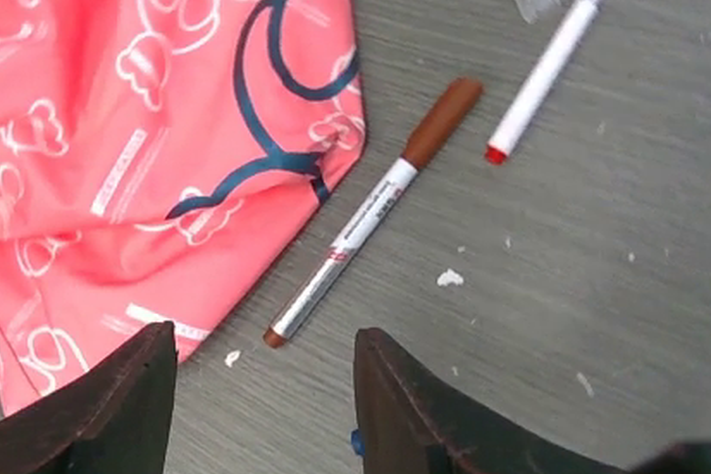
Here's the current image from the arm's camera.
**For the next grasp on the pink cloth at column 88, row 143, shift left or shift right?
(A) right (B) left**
B

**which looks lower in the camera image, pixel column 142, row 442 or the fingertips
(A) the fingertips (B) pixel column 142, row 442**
B

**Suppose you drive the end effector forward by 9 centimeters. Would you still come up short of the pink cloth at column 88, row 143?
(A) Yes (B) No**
A

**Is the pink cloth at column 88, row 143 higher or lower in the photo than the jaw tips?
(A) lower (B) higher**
B

